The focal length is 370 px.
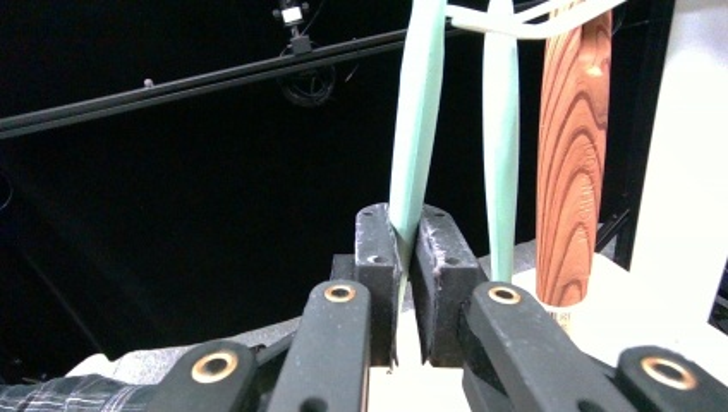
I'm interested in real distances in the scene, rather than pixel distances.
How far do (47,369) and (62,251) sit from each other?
452mm

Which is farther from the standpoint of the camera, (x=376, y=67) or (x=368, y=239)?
(x=376, y=67)

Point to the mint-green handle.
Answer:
[416,129]

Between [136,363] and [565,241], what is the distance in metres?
1.422

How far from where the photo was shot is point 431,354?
0.079 m

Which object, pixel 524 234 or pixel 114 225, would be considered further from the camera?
pixel 524 234

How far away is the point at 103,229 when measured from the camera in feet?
3.267

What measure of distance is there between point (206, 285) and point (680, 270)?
1200 mm

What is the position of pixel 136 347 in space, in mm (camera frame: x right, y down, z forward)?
(-728, 455, 1189)

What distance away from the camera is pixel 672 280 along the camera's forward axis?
0.323ft

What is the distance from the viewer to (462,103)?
3.381 ft

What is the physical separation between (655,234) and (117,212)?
114.5 cm

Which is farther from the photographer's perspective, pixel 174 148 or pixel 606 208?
pixel 606 208

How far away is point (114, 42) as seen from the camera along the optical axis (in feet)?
2.630

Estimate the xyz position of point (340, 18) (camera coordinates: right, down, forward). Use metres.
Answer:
(-0.055, -0.458, 0.906)

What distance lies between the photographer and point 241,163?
3.244 feet

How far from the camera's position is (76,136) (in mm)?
877

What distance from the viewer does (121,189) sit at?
3.136 feet
